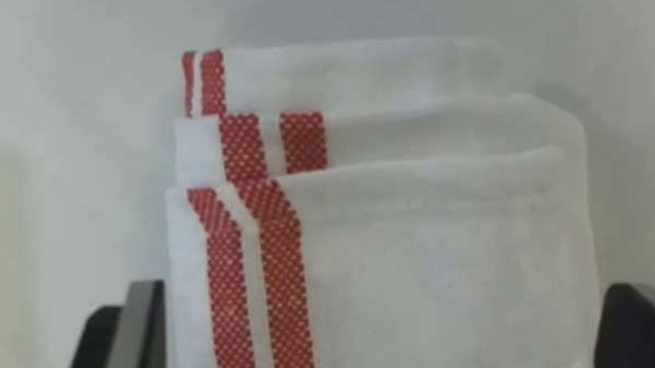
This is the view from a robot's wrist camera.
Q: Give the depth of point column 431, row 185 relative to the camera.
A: Approx. 20 centimetres
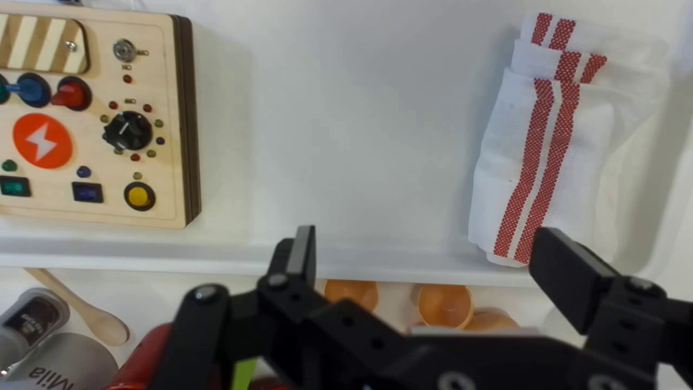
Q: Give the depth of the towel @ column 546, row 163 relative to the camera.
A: Approx. 26 centimetres
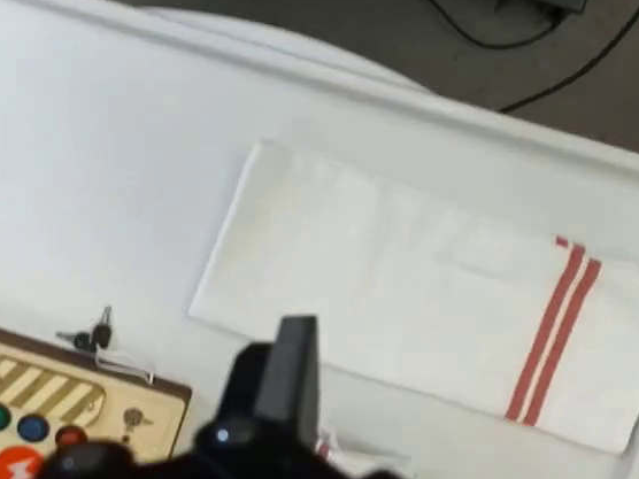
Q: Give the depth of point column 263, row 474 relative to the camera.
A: Approx. 11 centimetres
